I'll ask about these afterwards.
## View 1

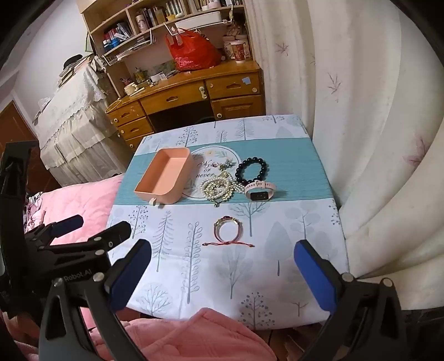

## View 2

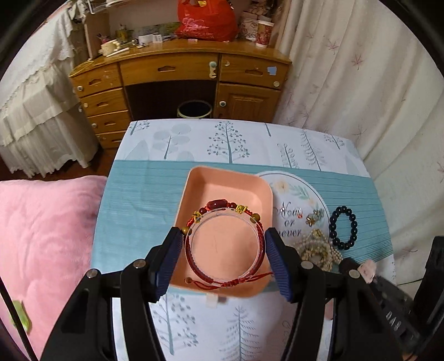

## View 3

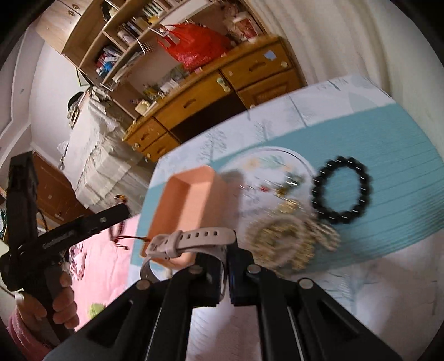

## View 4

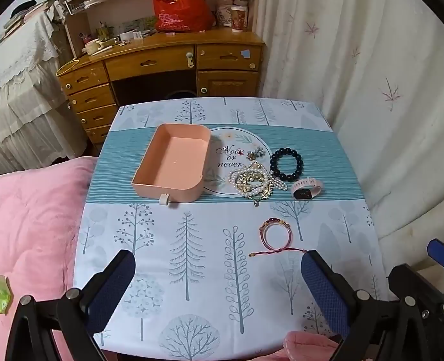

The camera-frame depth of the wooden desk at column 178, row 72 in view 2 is 658 mm.
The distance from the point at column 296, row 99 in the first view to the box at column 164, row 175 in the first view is 577 mm.
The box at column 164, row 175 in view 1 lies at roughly 516 mm from the camera.
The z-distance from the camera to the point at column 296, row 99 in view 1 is 563 mm.
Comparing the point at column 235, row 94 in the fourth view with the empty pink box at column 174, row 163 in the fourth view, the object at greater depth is the point at column 235, row 94 in the fourth view.
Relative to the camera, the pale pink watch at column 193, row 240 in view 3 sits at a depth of 98 mm.
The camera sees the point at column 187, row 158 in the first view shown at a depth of 470 mm.
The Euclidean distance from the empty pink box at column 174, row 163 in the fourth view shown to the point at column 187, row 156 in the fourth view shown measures 34 mm.
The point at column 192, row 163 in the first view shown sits 500 mm from the camera.
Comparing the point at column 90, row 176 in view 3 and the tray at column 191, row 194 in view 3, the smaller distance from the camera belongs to the tray at column 191, row 194 in view 3.
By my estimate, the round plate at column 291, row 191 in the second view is 307 mm from the camera.
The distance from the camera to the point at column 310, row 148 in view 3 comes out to 235 mm.
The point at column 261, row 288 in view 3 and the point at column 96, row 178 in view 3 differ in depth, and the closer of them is the point at column 261, row 288 in view 3.
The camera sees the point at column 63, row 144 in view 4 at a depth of 1036 mm.
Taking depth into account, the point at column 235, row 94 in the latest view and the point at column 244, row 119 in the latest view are 652 mm apart.
